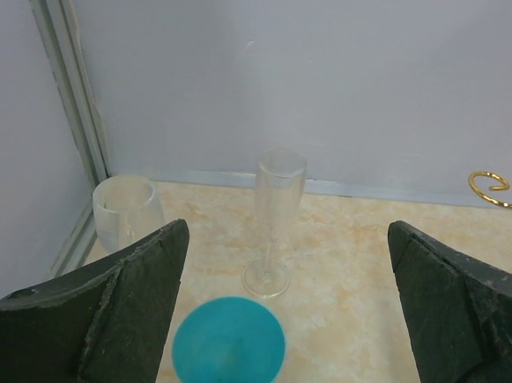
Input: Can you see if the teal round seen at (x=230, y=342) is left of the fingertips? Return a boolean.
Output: True
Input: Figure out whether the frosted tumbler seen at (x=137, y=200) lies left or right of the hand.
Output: Left.
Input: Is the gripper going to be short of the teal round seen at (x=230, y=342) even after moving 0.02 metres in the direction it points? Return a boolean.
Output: False
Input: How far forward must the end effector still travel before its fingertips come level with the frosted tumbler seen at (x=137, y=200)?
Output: 14.2 centimetres.
